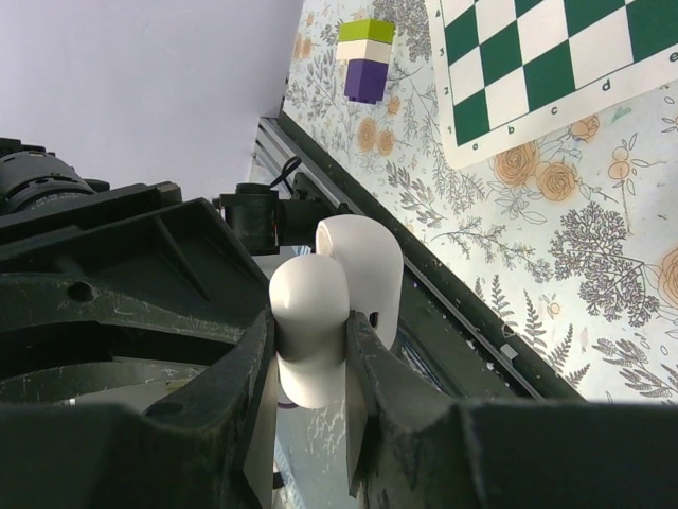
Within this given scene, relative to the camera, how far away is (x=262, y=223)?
544mm

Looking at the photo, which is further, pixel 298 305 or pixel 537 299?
pixel 537 299

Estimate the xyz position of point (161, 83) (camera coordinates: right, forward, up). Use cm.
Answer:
(-28.8, 72.7, 27.7)

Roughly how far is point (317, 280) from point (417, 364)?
1.174 ft

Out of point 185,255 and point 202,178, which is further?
point 202,178

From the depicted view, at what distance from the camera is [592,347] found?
314 mm

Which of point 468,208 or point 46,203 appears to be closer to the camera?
point 46,203

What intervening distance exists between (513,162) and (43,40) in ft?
2.149

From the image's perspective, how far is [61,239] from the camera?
164 mm

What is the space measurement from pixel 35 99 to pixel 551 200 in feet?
2.342

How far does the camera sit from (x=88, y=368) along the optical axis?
170 mm

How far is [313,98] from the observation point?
25.91 inches

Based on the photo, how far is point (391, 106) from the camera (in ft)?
1.625

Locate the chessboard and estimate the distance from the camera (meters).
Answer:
[582,54], 0.313 meters

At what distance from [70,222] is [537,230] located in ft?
1.006

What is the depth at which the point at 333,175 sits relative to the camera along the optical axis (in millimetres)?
612

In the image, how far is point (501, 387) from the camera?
381 mm

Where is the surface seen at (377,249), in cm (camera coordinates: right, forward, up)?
(1.2, 14.3, 0.1)
